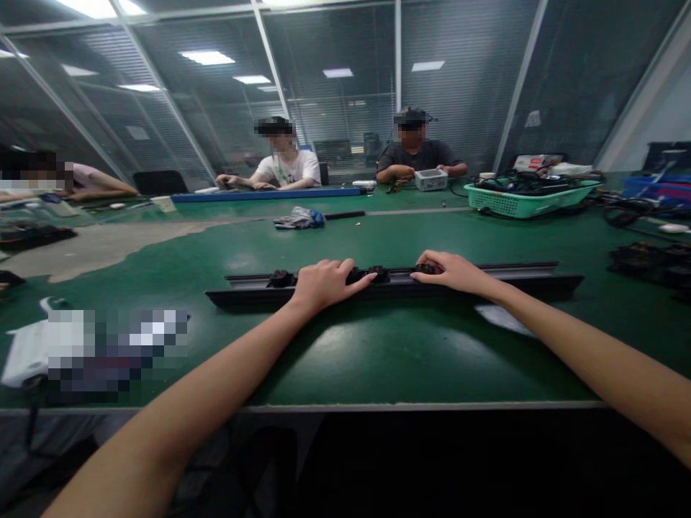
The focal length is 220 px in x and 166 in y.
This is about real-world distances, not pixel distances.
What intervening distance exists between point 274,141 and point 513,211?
1.666 meters

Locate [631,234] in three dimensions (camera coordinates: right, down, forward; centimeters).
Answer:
(75.6, -8.6, 49.4)

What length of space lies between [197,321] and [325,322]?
0.241m

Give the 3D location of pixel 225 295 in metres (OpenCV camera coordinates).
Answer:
(-0.204, 0.086, 0.423)

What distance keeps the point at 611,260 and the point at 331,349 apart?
0.596m

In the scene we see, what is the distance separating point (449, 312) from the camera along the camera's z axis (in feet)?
1.067

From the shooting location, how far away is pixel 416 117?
133.7cm

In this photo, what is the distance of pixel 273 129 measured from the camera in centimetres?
154.4

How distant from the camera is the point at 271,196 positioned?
141.3 cm

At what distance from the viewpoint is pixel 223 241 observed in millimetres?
764

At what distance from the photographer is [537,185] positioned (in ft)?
2.616

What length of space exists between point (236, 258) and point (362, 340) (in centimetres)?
47.1

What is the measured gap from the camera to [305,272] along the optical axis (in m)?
0.359

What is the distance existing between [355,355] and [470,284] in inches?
7.98

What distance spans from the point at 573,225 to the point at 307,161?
1.631 metres

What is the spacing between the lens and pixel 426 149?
4.929 ft

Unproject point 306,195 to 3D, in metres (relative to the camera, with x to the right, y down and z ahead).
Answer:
(-0.209, -0.475, 1.338)

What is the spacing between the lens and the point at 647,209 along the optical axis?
57.7 cm
